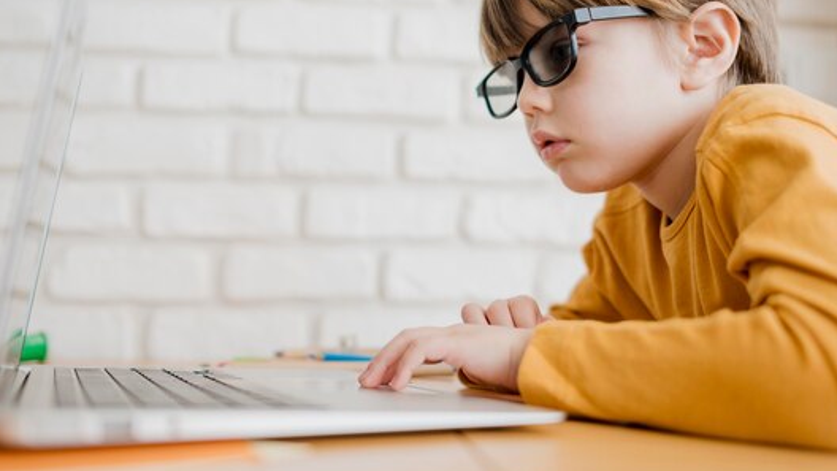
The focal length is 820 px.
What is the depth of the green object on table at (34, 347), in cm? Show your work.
Edge pixels: (35, 332), (35, 362)
Physical span ~ 4.2 cm
Span in pixels = 362 - 332 = 30 px
Depth = focal length * physical span / span in pixels = 820 * 4.2 / 30 = 114.8 cm
